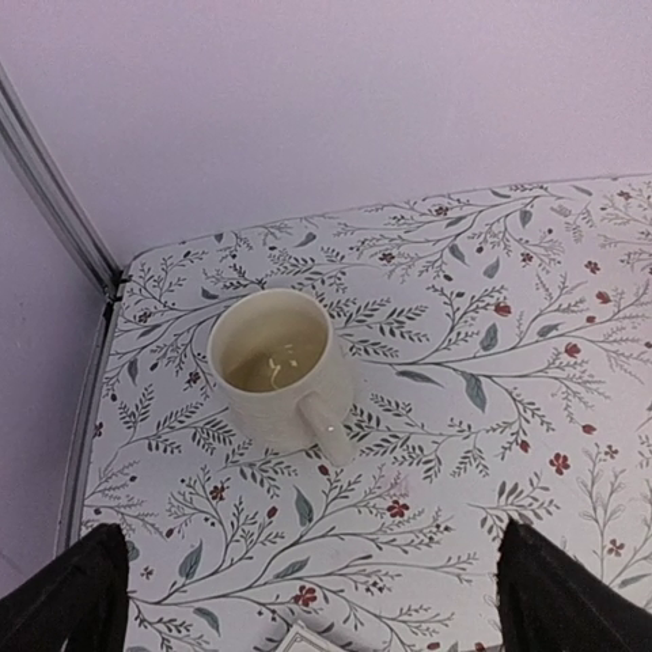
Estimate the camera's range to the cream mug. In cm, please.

About 38 cm.

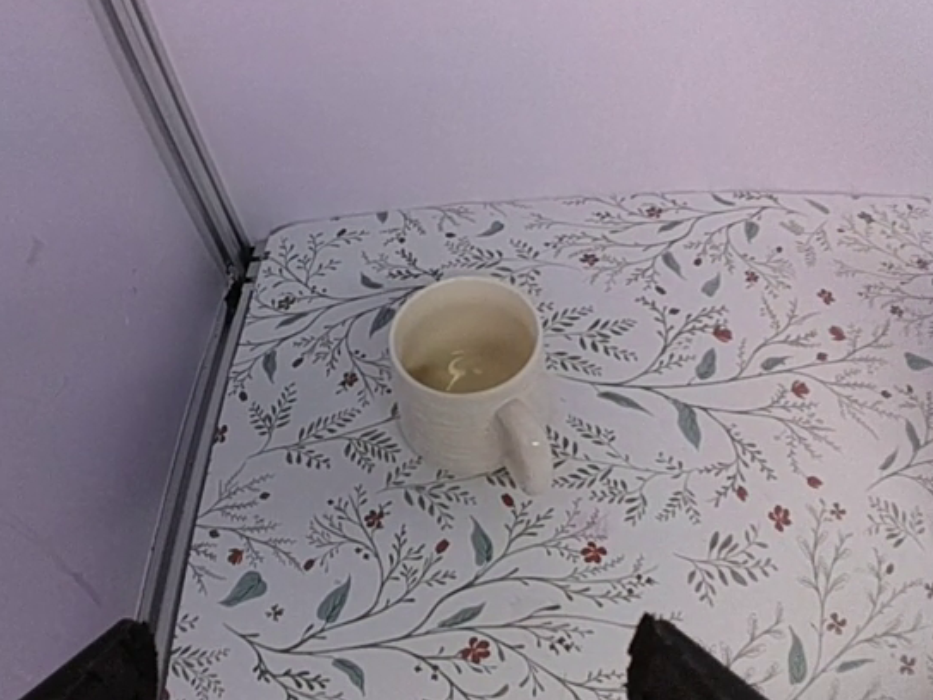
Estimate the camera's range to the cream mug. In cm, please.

About 39 cm.

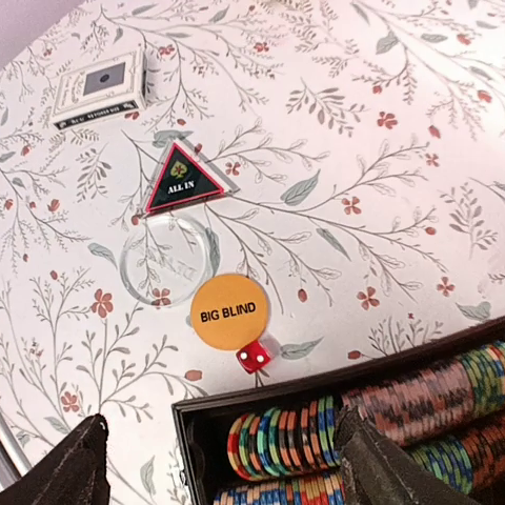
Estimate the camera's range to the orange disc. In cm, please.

About 22 cm.

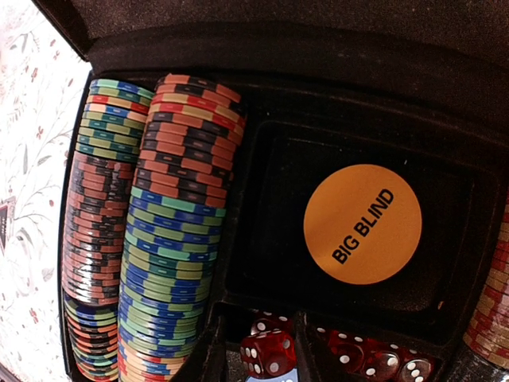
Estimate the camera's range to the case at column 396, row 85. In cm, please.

About 7 cm.

